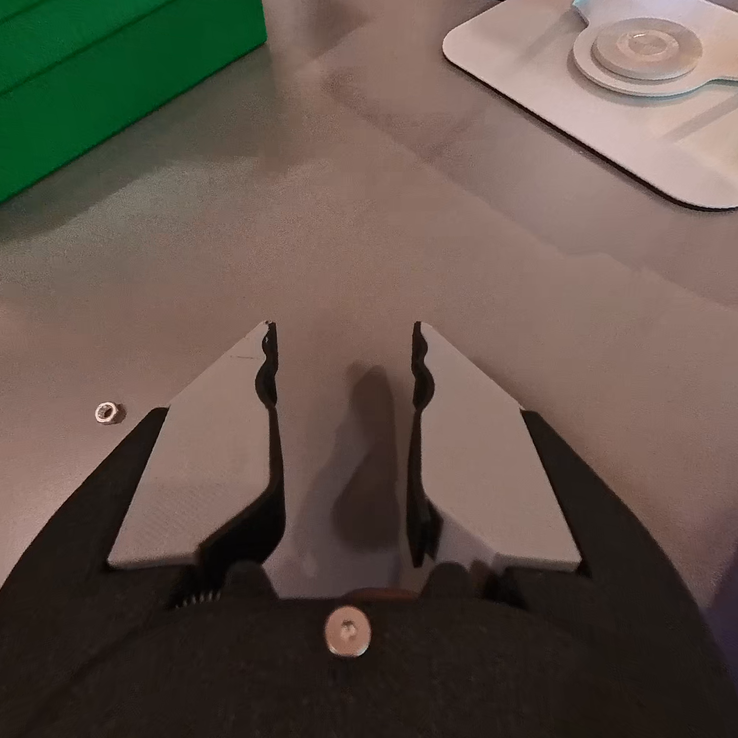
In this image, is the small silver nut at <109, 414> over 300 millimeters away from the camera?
No.

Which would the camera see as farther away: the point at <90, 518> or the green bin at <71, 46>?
The green bin at <71, 46>.

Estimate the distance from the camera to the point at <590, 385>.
Approximately 181 millimeters.

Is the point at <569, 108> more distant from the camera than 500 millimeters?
No.

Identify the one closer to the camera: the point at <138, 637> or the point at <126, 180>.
The point at <138, 637>.

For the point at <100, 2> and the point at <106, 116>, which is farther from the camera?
The point at <106, 116>.

